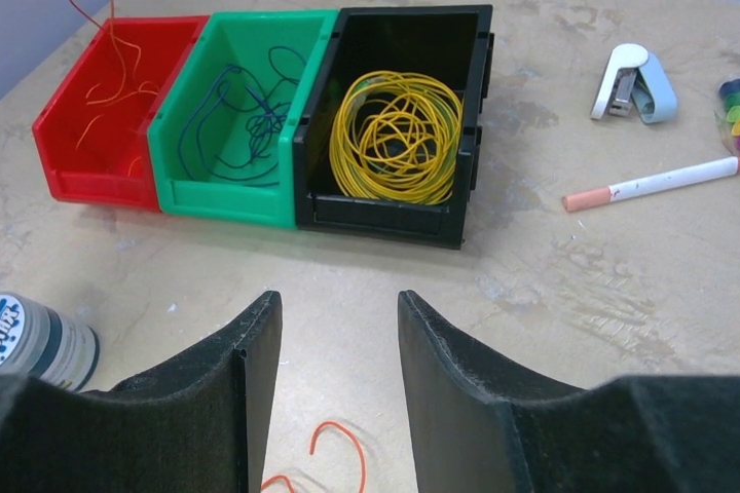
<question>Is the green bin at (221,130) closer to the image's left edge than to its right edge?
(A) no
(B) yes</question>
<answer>(B)</answer>
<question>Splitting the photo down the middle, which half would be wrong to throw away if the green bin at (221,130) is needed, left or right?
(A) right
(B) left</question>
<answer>(B)</answer>
